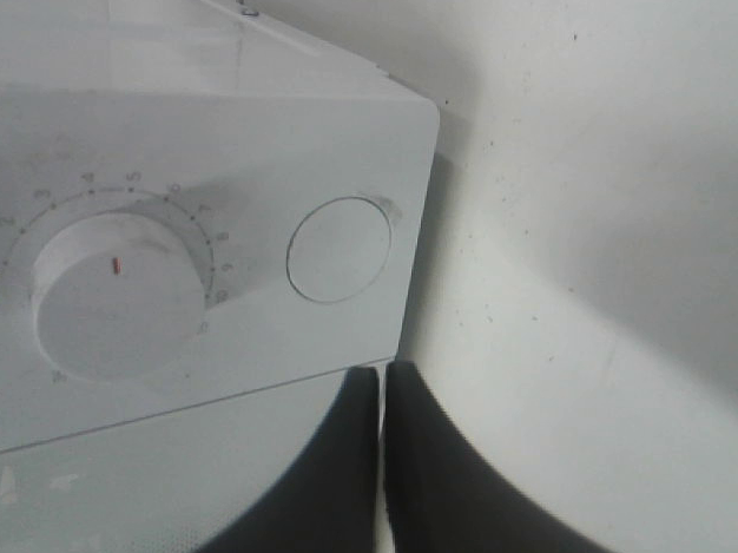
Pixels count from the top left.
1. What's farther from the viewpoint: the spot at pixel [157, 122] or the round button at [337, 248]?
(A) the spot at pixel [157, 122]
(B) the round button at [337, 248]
B
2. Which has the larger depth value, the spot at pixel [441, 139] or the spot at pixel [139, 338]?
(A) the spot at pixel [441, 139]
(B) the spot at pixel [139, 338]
A
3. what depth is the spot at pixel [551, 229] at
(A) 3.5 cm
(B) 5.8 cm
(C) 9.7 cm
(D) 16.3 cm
D
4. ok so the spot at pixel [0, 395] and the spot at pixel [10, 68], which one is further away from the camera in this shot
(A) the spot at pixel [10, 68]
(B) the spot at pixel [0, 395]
B
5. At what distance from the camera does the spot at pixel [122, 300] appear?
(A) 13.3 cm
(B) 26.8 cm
A
